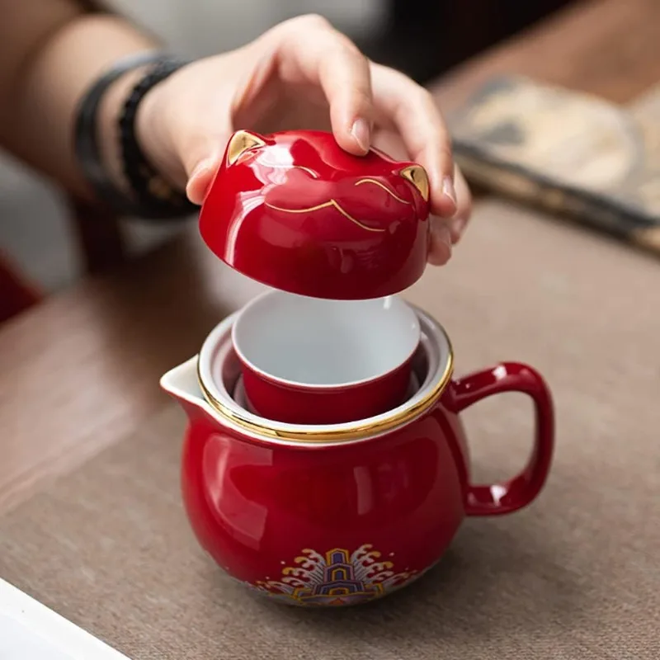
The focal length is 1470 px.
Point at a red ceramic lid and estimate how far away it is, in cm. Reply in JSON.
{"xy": [317, 216], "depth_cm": 43.2}
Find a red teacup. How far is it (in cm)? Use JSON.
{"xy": [324, 357], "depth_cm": 52.5}
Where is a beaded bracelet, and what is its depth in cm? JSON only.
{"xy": [131, 152], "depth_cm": 65.0}
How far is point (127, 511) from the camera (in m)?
0.546
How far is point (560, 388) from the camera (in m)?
0.599
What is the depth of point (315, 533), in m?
0.467
